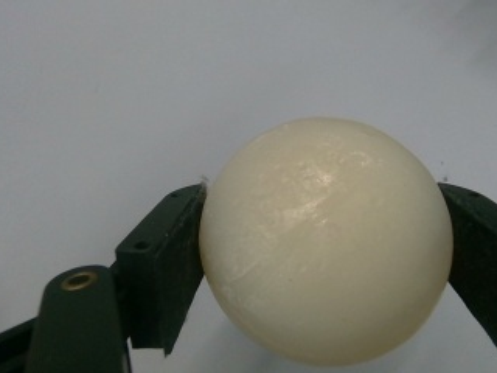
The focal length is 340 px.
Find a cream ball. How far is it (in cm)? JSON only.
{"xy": [325, 233], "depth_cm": 7.4}
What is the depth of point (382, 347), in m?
0.074
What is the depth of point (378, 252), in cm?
7.3
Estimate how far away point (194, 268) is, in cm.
8.5
